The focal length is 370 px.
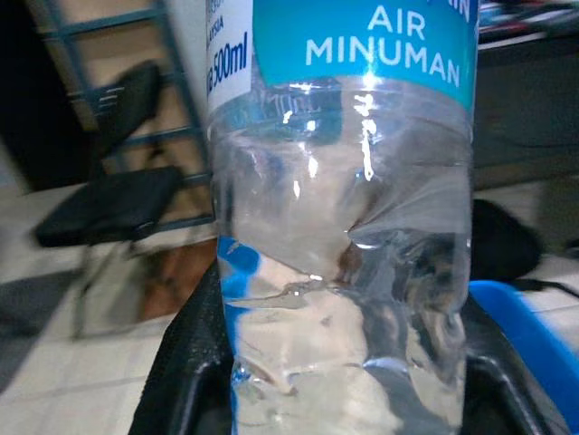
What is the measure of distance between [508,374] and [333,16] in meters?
0.06

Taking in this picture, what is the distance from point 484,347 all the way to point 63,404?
3.827 ft

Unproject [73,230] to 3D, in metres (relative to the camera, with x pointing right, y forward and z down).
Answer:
(-0.538, 0.897, 0.034)

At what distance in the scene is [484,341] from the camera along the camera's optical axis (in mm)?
62

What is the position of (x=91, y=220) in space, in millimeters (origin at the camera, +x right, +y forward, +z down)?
(-498, 907, 9)

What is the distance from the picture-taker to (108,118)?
857 millimetres

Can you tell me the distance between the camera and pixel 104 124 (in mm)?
849

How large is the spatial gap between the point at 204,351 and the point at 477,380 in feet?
0.15

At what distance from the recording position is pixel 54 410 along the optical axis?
927 millimetres

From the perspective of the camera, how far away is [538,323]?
1.770 feet

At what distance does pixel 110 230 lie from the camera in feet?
2.92

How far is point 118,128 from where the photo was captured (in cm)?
87.7

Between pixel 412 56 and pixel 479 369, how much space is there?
0.169 ft

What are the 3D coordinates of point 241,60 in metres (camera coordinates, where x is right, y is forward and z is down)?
(-0.009, 0.062, -0.027)

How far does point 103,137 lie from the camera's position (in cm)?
84.1

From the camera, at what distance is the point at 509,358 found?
6.0cm
